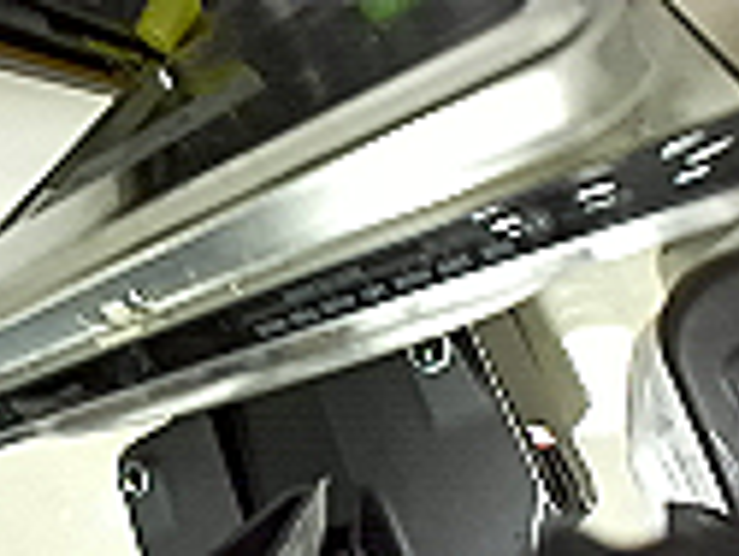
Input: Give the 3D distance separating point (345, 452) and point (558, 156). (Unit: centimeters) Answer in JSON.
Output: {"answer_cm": 54.8}
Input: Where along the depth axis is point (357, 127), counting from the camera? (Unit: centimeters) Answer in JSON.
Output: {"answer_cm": 22.2}
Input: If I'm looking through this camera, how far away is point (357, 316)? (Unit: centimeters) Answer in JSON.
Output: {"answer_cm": 27.0}
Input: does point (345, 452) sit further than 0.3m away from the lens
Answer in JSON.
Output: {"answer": true}
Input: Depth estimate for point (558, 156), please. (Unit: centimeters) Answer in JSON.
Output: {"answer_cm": 20.2}
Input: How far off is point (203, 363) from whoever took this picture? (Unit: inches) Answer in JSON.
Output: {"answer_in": 12.8}
